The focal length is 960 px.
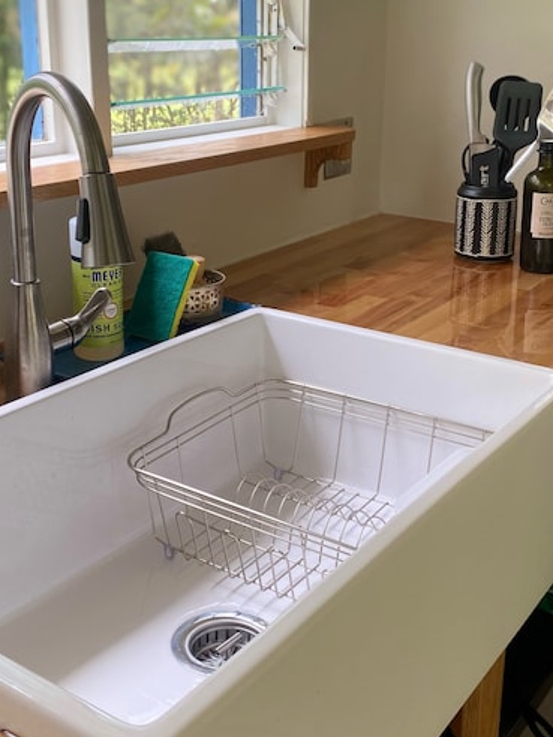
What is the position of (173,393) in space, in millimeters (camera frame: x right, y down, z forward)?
(-129, 30, 1196)

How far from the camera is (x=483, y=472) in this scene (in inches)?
35.4

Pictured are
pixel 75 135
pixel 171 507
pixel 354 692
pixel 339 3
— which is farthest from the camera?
pixel 339 3

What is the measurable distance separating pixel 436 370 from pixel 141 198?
549mm

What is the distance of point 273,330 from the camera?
135 centimetres

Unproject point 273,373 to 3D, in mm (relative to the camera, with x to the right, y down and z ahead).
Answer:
(-5, 7, 1363)

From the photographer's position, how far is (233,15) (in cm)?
181

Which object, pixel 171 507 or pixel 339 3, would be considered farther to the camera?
pixel 339 3

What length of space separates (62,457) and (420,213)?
3.97ft

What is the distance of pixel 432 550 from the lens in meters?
0.82

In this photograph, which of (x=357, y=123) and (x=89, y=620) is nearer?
(x=89, y=620)

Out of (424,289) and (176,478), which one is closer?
(176,478)

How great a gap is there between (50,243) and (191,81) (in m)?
0.57

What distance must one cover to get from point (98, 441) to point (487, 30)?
1235 mm

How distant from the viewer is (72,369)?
116cm

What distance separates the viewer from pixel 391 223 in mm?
1987

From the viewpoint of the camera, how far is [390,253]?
175 centimetres

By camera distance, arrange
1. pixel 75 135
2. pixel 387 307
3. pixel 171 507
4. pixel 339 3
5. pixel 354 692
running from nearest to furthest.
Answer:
pixel 354 692, pixel 75 135, pixel 171 507, pixel 387 307, pixel 339 3

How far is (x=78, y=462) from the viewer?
41.6 inches

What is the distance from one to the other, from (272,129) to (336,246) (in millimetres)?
254

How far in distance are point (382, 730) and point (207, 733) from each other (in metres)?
0.27

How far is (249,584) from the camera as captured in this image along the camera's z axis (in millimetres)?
1068

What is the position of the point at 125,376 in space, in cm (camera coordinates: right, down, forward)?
(-18, 1, 111)
